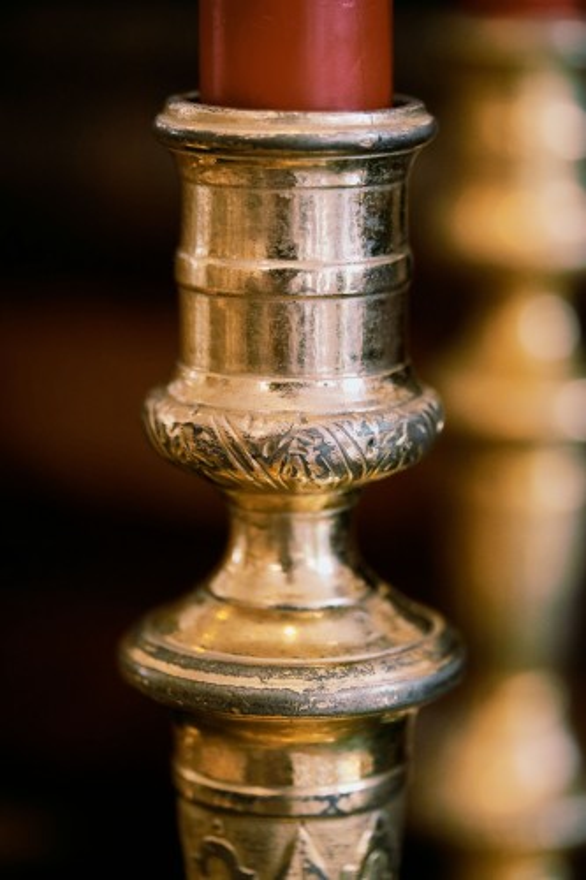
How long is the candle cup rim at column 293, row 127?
0.032 metres.
